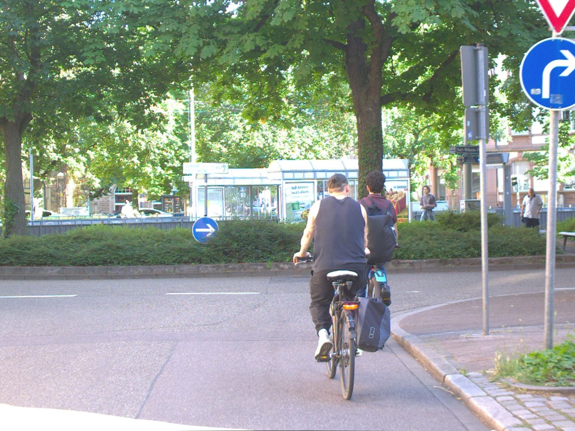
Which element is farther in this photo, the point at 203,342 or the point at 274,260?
the point at 274,260

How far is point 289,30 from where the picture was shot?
28756mm

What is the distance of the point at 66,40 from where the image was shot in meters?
27.4

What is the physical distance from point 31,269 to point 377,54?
9.10 m

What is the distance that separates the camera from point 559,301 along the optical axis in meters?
17.3

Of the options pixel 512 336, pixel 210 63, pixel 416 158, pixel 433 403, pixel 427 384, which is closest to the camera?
pixel 433 403

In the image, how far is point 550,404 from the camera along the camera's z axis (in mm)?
8791

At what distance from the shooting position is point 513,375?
32.7 feet

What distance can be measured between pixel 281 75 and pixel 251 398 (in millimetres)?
21224

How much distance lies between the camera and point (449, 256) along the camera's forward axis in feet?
86.7

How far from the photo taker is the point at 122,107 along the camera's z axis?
33.4 metres

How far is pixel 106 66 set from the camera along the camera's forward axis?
101 feet

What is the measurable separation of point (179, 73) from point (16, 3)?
15.9 ft

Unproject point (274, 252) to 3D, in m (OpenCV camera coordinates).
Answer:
(-0.29, 0.79, 26.58)

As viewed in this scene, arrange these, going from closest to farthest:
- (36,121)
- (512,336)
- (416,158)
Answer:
(512,336), (36,121), (416,158)

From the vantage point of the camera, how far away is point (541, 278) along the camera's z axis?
22.7 meters

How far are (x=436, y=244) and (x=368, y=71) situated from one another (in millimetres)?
4644

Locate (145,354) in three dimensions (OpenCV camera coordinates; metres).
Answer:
(-1.39, 1.36, 12.04)

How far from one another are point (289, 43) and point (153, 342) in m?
17.6

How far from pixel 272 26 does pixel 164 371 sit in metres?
17.8

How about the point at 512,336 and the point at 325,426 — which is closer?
the point at 325,426

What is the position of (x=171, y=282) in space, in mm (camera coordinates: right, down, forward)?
(-2130, 1235, 22705)

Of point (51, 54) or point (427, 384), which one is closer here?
point (427, 384)
